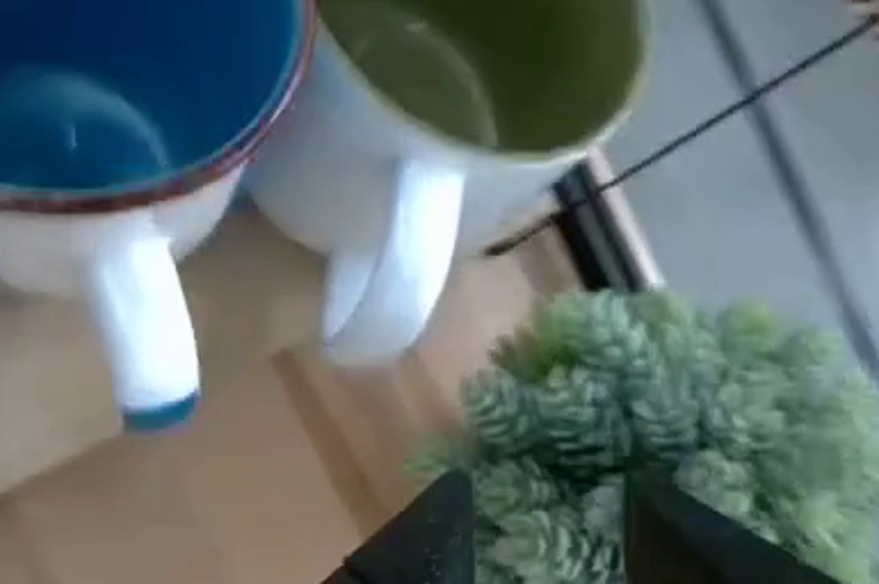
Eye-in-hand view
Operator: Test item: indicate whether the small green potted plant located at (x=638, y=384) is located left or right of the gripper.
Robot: right
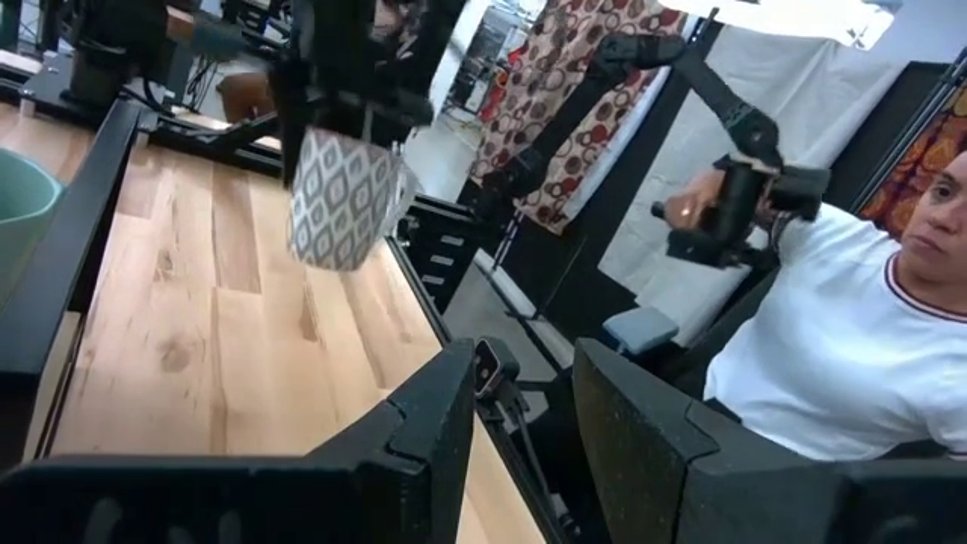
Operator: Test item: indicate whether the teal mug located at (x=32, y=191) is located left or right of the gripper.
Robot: left
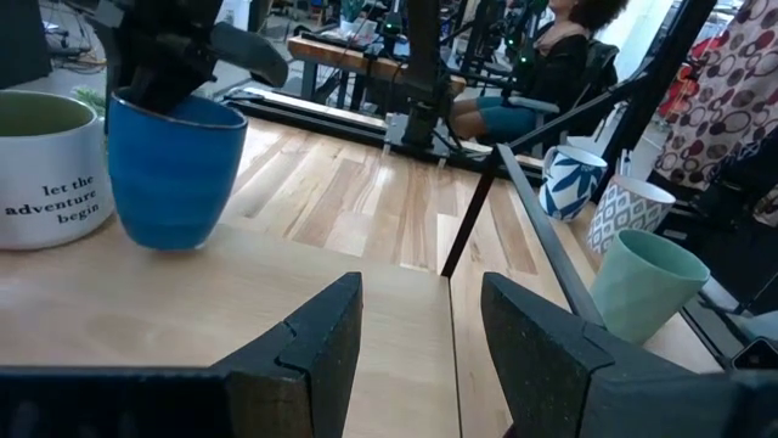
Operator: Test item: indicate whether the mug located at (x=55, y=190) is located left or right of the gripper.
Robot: left
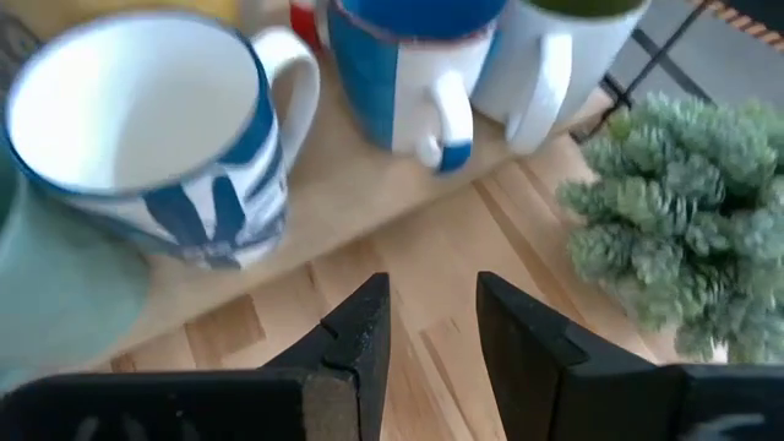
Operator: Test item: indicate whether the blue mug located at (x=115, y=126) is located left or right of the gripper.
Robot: left
